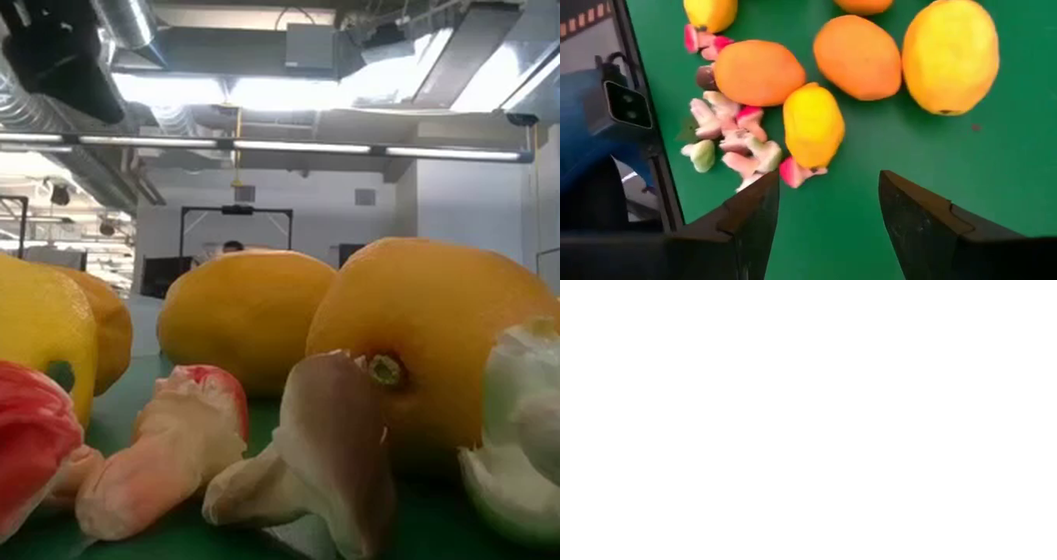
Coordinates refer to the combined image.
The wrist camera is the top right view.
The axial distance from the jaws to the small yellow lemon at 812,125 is 9.0 cm.
